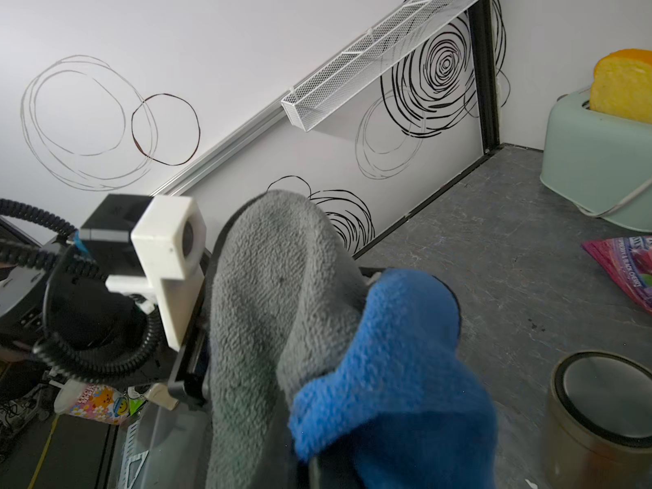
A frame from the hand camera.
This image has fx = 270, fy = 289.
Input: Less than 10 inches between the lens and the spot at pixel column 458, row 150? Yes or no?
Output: no
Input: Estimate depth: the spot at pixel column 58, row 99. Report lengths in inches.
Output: 15.8 inches
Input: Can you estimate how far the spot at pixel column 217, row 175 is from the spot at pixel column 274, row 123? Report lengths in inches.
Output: 6.2 inches
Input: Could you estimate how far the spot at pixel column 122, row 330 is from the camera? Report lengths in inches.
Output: 7.0 inches
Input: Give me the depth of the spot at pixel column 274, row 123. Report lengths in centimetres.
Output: 56.4 centimetres
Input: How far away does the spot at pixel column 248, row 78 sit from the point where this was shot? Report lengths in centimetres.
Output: 50.6 centimetres
